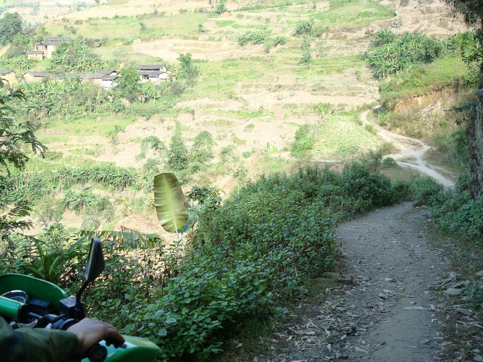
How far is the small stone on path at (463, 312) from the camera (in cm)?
401.2
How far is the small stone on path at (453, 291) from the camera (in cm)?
459.8
